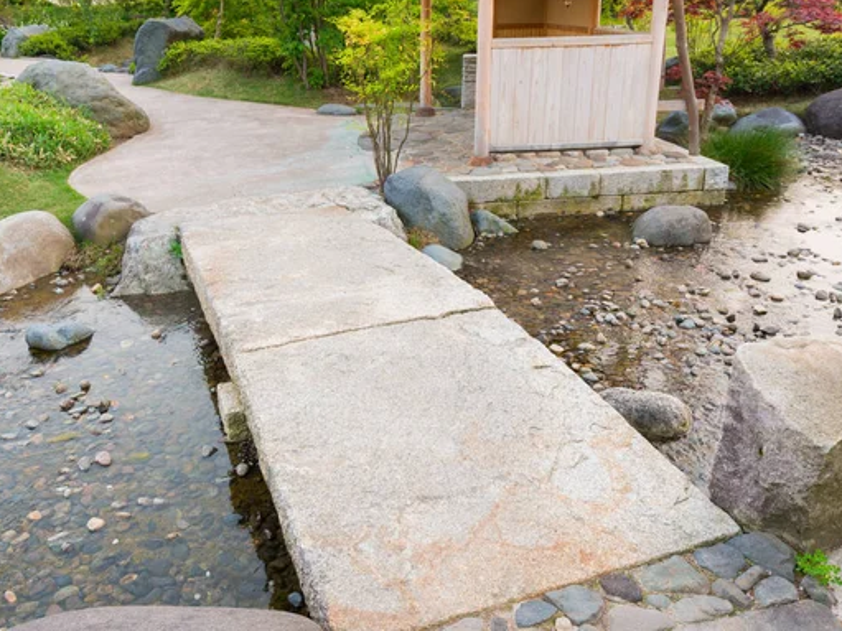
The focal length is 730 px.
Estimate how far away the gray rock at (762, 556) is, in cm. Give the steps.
Edges: (727, 542), (794, 575)
Physical span: about 22.8 cm
Span in the image = sqrt((794 - 727)^2 + (575 - 542)^2) = 75 px
Distance = focal length * physical span / span in the image = 730 * 22.8 / 75 = 221.9 cm
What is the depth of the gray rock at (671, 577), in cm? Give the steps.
Edges: (635, 576), (706, 577)
Physical span: about 20.6 cm
Span in the image = sqrt((706 - 635)^2 + (577 - 576)^2) = 71 px
Distance = focal length * physical span / span in the image = 730 * 20.6 / 71 = 211.8 cm
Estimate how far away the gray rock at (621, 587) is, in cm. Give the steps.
Edges: (599, 580), (642, 595)
Physical span: about 13.2 cm
Span in the image = sqrt((642 - 599)^2 + (595 - 580)^2) = 46 px
Distance = focal length * physical span / span in the image = 730 * 13.2 / 46 = 209.5 cm
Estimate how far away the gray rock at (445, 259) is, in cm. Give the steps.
Edges: (425, 245), (462, 268)
Physical span: about 34.5 cm
Span in the image = sqrt((462 - 425)^2 + (268 - 245)^2) = 44 px
Distance = focal length * physical span / span in the image = 730 * 34.5 / 44 = 572.4 cm
